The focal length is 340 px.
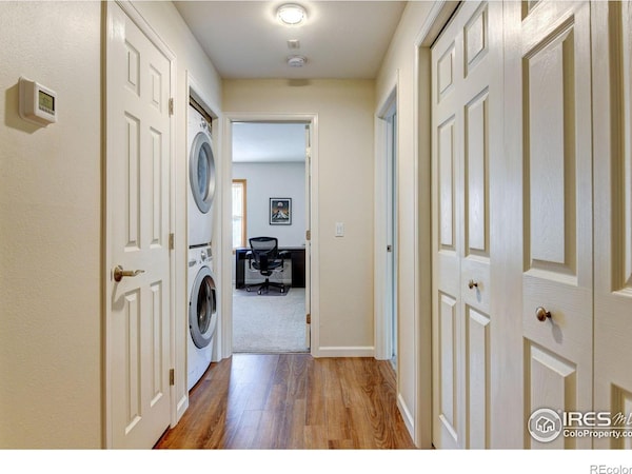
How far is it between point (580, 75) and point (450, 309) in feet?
3.31

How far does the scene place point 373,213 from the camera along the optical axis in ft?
9.67

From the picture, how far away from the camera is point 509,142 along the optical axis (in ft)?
3.18

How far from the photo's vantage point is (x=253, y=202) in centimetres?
695

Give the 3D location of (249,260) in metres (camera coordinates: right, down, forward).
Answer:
(-1.27, 0.45, 6.55)

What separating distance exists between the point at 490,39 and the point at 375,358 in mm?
2473

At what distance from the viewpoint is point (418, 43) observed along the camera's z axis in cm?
167

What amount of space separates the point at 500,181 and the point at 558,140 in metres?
0.24

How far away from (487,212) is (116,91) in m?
1.48

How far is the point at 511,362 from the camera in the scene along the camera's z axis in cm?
97

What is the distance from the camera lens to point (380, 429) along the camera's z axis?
6.06ft

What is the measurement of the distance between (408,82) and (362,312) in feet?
6.06

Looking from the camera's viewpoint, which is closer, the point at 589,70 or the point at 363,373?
the point at 589,70

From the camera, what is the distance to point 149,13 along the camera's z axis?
165 centimetres

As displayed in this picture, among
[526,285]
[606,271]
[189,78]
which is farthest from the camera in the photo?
[189,78]

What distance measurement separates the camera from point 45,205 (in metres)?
1.02

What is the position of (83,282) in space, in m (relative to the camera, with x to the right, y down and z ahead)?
(-0.80, 0.16, 1.20)

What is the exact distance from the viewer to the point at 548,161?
0.81 metres

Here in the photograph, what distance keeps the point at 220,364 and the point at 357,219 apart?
1.65 metres

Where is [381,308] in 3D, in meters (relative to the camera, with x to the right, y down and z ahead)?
(0.56, 0.60, 2.87)

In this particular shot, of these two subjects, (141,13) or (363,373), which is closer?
(141,13)

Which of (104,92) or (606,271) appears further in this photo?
(104,92)

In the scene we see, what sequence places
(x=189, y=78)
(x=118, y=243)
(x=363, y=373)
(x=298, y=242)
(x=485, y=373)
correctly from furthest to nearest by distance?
(x=298, y=242) → (x=363, y=373) → (x=189, y=78) → (x=118, y=243) → (x=485, y=373)
